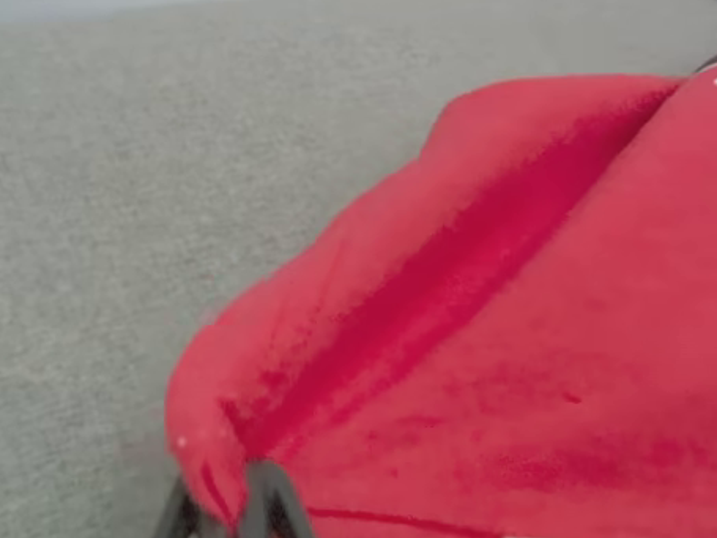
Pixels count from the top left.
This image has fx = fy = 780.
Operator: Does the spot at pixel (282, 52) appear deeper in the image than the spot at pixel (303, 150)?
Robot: yes
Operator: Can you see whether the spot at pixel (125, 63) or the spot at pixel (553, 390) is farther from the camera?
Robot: Looking at the spot at pixel (125, 63) and the spot at pixel (553, 390), the one further back is the spot at pixel (125, 63).
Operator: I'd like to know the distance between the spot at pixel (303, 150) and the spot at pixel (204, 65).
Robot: The distance separating the spot at pixel (303, 150) and the spot at pixel (204, 65) is roughly 5.6 centimeters.
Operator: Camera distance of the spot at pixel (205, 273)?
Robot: The depth of the spot at pixel (205, 273) is 18.8 centimeters.
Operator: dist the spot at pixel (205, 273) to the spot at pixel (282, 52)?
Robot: The straight-line distance between the spot at pixel (205, 273) and the spot at pixel (282, 52) is 11.5 centimeters.
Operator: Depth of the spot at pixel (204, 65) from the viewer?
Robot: The scene depth at the spot at pixel (204, 65) is 26.2 centimeters.
